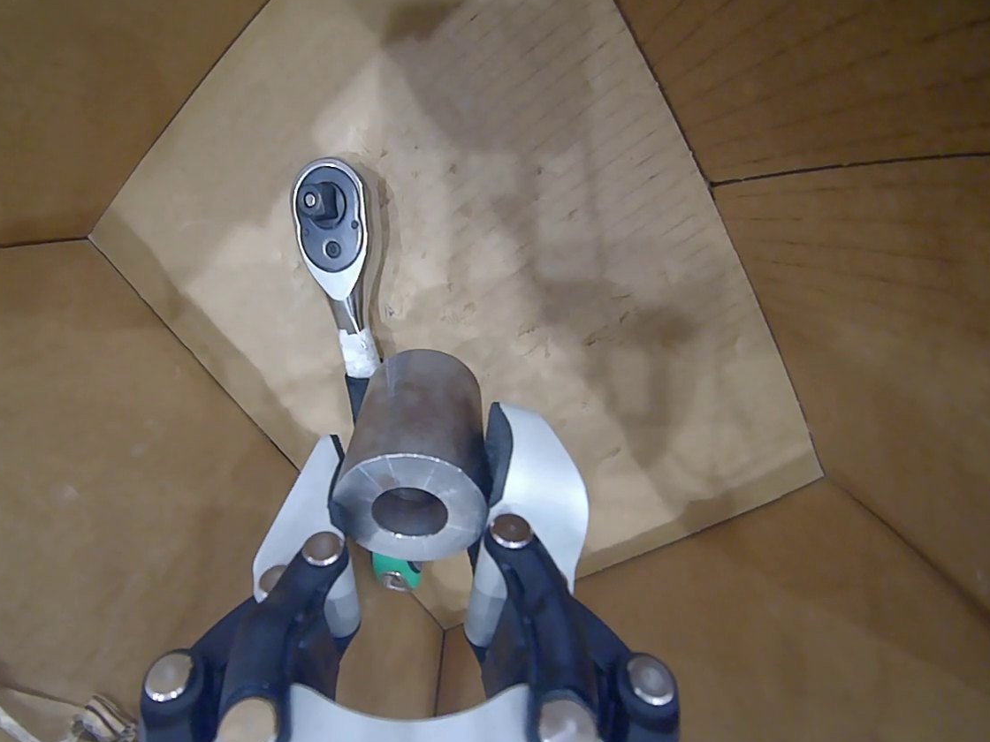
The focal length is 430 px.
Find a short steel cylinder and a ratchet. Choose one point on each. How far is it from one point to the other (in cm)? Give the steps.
Short steel cylinder: pixel (418, 397), depth ≈ 11.1 cm
Ratchet: pixel (330, 227), depth ≈ 15.4 cm
Offset across the image ≈ 7.1 cm
Depth offset = 15.4 − 11.1 = 4.3 cm
Straight-line distance = √(offset across the image² + depth offset²) = √(7.1² + 4.3²) = 8.3 cm
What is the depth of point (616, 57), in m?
0.14
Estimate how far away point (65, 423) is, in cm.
14.3
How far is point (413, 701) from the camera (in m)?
0.22
